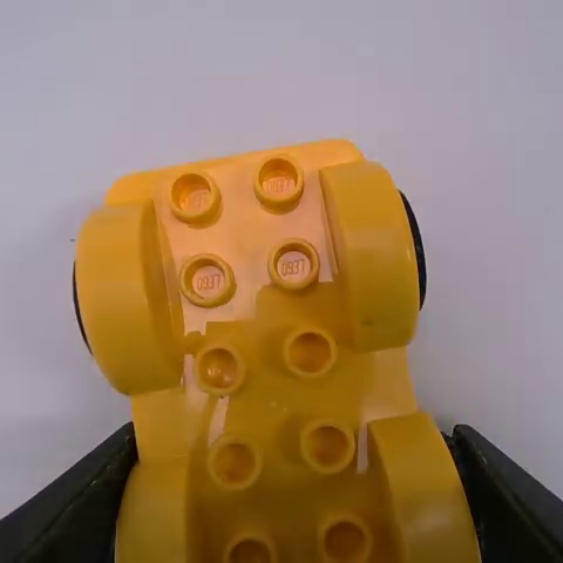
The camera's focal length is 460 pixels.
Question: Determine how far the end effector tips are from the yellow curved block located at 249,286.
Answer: 1.5 in

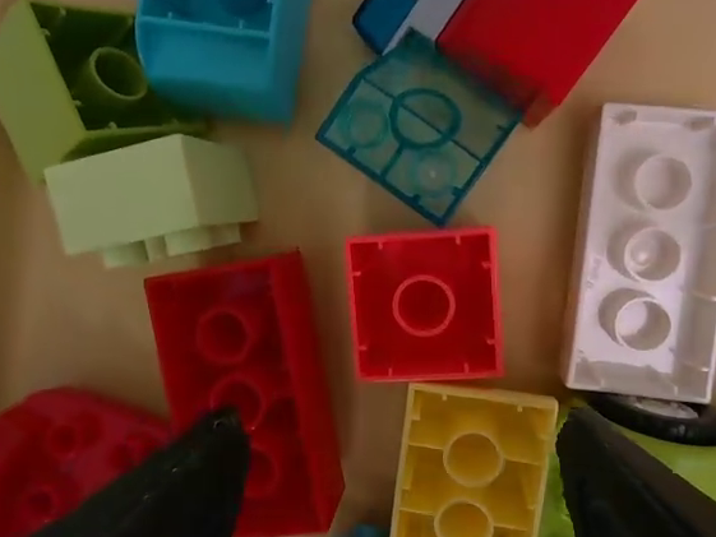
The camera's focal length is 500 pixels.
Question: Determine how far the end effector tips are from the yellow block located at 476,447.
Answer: 1.1 in

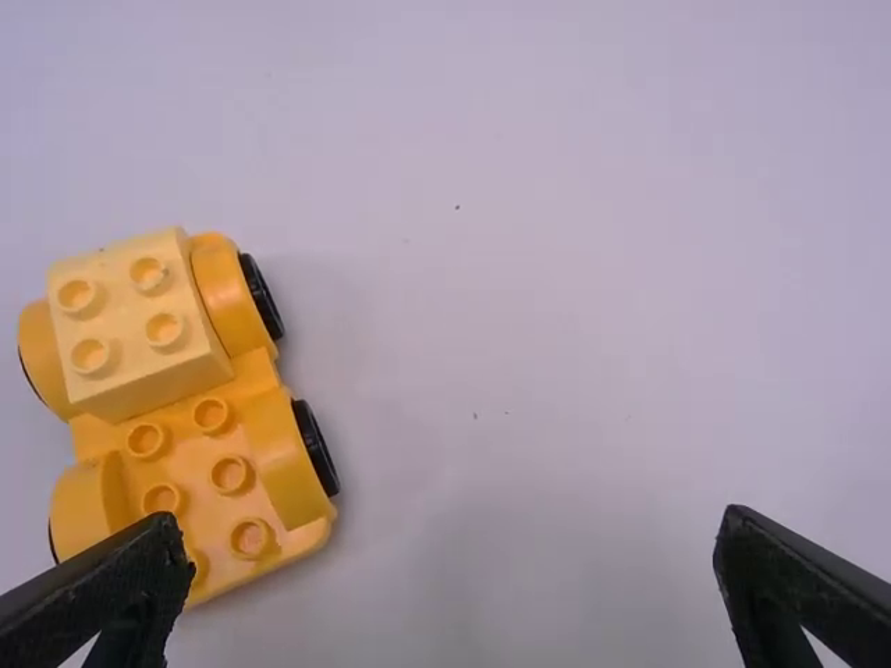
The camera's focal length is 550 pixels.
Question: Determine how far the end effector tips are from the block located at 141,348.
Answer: 3.3 in

